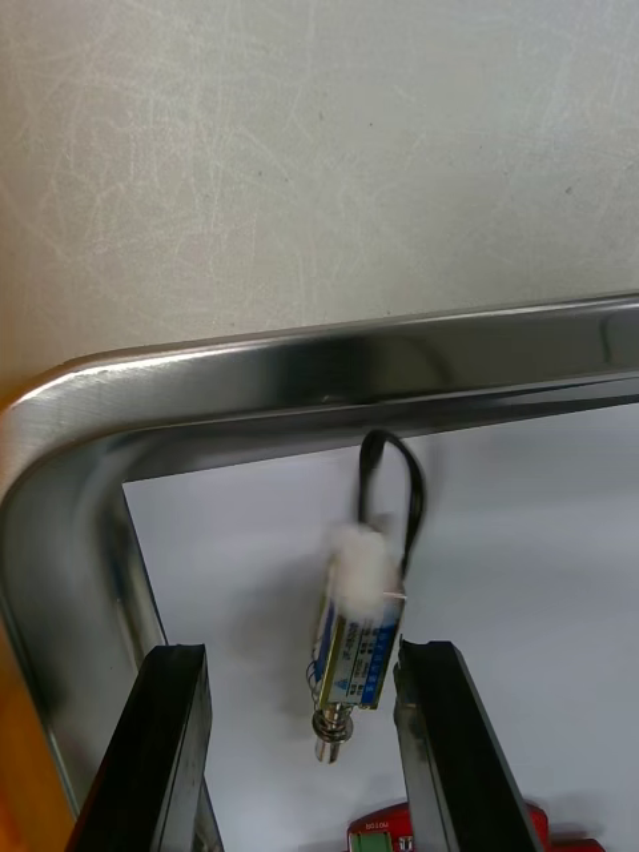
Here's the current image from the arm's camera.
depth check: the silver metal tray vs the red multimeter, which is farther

The red multimeter

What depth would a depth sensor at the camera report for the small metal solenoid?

Roughly 4.2 inches

